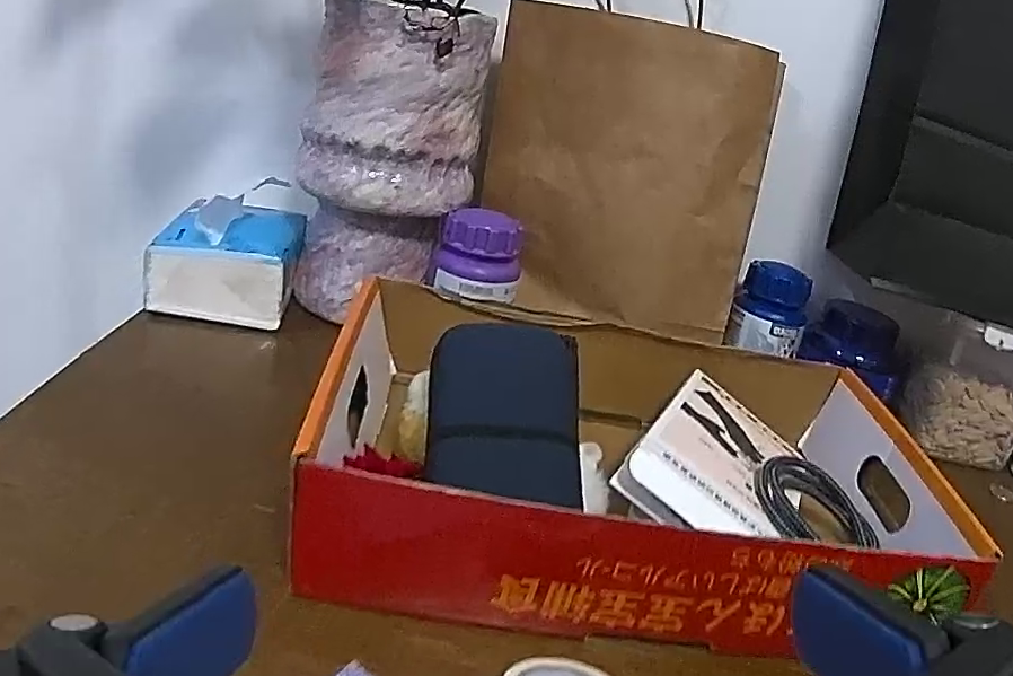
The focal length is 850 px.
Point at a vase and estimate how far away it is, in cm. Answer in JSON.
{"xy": [390, 132], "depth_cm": 54.1}
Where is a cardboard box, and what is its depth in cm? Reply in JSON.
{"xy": [371, 540], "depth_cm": 32.7}
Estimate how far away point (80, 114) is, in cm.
68.3
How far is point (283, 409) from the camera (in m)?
0.488
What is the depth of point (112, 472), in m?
0.389
